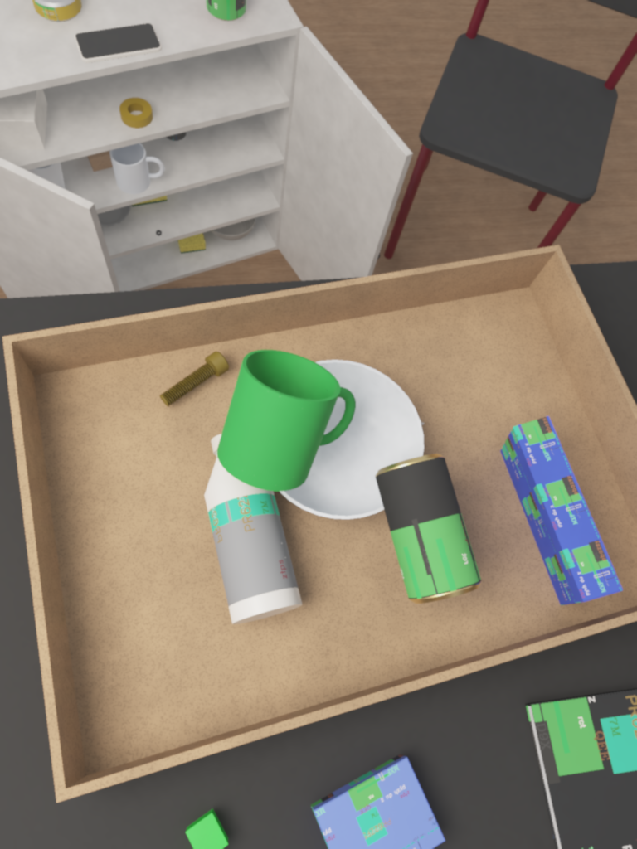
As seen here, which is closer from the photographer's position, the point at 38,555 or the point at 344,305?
the point at 38,555

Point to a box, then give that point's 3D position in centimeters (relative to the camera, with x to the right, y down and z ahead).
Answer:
(558, 514), at (22.2, 8.3, 58.6)

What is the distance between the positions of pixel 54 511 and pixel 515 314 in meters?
0.562

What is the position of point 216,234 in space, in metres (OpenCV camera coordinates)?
(-0.287, -0.538, 1.792)

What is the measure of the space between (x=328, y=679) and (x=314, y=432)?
0.781 feet

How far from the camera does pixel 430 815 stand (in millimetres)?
537

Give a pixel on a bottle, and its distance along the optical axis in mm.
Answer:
(250,547), 562 mm

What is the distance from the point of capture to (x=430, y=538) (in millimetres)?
540

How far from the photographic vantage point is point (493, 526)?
665mm

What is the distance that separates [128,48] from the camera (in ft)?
3.785

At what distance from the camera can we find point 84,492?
0.627 metres

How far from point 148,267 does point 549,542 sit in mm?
1474

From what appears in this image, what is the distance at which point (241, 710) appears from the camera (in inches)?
22.49

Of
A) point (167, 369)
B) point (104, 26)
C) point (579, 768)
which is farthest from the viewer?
point (104, 26)

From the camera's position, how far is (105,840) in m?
0.525

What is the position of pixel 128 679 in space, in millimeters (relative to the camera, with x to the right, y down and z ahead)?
(-170, 229, 570)

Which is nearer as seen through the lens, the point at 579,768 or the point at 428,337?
the point at 579,768

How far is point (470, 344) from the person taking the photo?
74.6 centimetres

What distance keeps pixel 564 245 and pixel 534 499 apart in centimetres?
163.9
